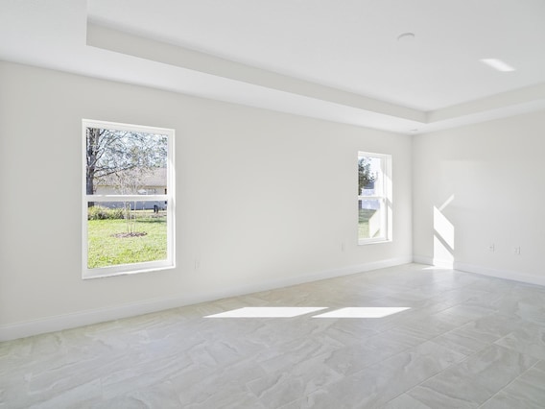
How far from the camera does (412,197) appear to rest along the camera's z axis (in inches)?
249

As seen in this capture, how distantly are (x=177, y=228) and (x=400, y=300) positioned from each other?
2806 mm

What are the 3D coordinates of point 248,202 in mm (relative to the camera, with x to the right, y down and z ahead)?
(-328, -33, 4217)

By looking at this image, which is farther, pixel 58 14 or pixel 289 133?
pixel 289 133

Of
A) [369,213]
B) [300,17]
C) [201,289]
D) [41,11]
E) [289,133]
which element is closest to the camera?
[41,11]

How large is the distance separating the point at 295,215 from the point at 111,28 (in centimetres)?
313

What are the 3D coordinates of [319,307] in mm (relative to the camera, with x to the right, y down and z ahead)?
(537, 1176, 3667)

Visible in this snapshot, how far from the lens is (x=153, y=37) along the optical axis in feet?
9.19

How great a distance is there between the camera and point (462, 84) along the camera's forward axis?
407cm

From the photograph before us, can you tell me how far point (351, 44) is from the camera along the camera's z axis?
301 cm

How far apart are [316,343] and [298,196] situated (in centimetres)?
239

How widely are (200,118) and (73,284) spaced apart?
223 centimetres

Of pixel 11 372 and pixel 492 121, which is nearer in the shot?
pixel 11 372

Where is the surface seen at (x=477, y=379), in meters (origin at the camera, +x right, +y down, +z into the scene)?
(1.38, 1.18, 2.22)

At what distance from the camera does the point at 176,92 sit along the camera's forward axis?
362 centimetres

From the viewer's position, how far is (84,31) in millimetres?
2319

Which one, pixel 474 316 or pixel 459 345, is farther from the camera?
pixel 474 316

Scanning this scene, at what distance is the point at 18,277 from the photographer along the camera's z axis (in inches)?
110

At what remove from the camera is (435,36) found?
2863 mm

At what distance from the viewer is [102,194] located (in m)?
3.29

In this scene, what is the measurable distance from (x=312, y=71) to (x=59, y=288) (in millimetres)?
3425

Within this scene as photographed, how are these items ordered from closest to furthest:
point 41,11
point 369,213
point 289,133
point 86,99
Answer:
point 41,11
point 86,99
point 289,133
point 369,213

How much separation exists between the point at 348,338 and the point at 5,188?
3.30 metres
